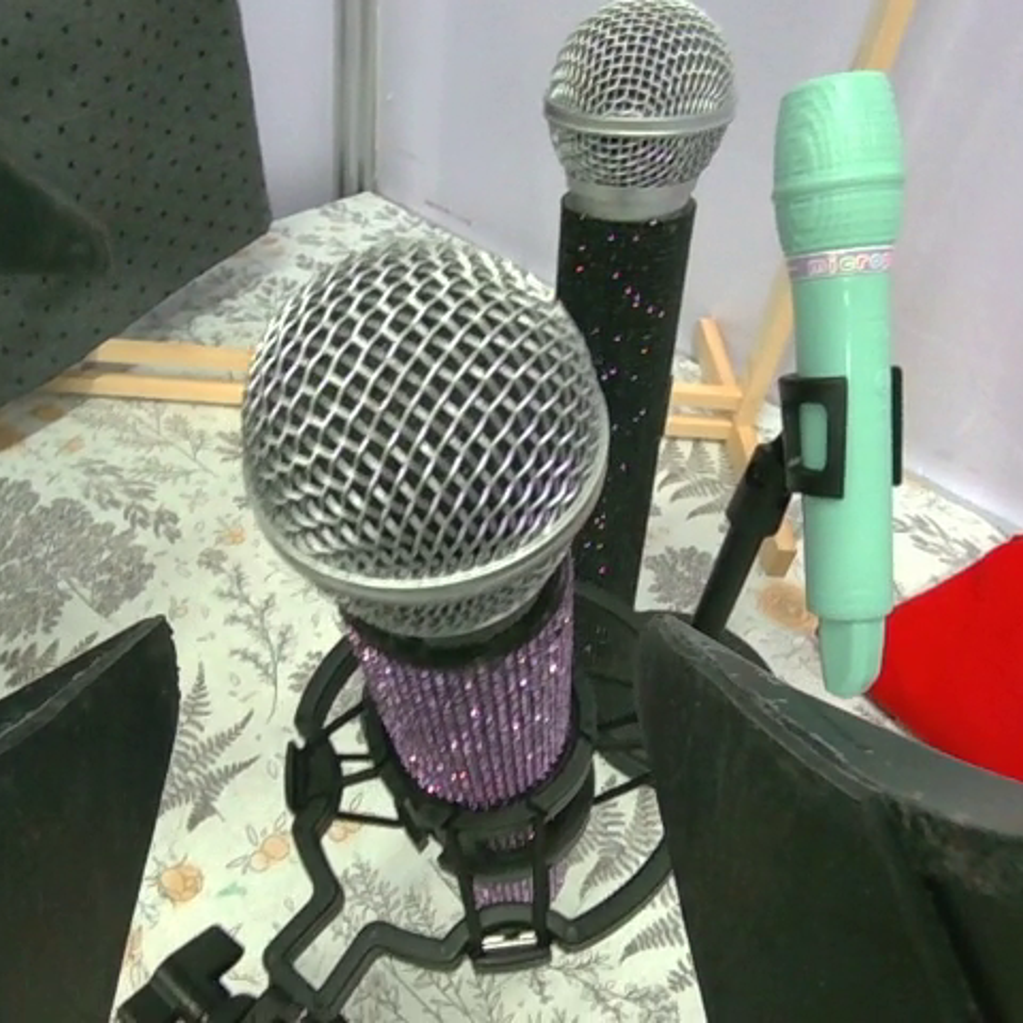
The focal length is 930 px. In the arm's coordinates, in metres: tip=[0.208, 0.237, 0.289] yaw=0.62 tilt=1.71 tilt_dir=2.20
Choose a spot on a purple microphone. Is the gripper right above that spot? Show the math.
Purple microphone: pixel (423, 395)
Spot straight below the gripper: (404, 635)
Error right in the picture ~ 0.000 m
Error up in the picture ~ -0.005 m (measured parallel to the ground, though from here the point appears above the landing spot)
Picture right, in the arm's axes = (cos(yaw), sin(yaw)) = (cos(0.62), sin(0.62)) = (0.814, 0.581)
Picture up, in the arm's axes = (-sin(yaw), cos(yaw)) = (-0.581, 0.814)
Move = error right * picture right + error up * picture up = 0.000 * (0.814, 0.581) + (-0.005) * (-0.581, 0.814) = (0.003, -0.004) m
Goal = tip + move = (0.208, 0.237) + (0.003, -0.004) = (0.211, 0.233) m
Distance to move = sqrt(0.003**2 + (-0.004)**2) = 0.005 m
Lined up (within 0.02 m)? 0.005 < 0.02, so yes
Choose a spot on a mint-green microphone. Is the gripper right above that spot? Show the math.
Mint-green microphone: pixel (836, 192)
Spot straight below the gripper: (404, 635)
Error right in the picture ~ 0.151 m
Error up in the picture ~ 0.222 m
Picture right, in the arm's axes = (cos(yaw), sin(yaw)) = (cos(0.62), sin(0.62)) = (0.814, 0.581)
Picture up, in the arm's axes = (-sin(yaw), cos(yaw)) = (-0.581, 0.814)
Move = error right * picture right + error up * picture up = 0.151 * (0.814, 0.581) + 0.222 * (-0.581, 0.814) = (-0.006, 0.268) m
Goal = tip + move = (0.208, 0.237) + (-0.006, 0.268) = (0.202, 0.505) m
Distance to move = sqrt((-0.006)**2 + 0.268**2) = 0.268 m
Lined up (within 0.02 m)? 0.268 >= 0.02, so no
